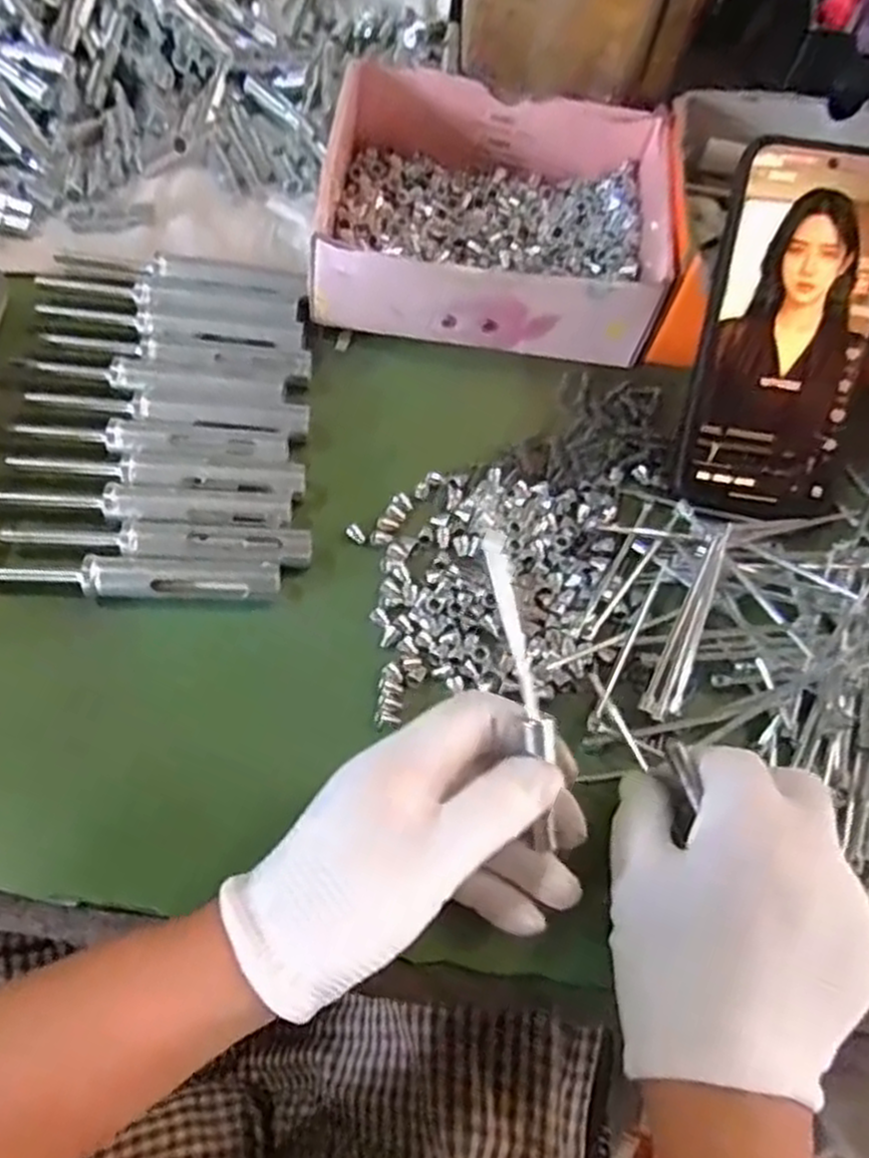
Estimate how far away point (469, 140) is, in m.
0.40
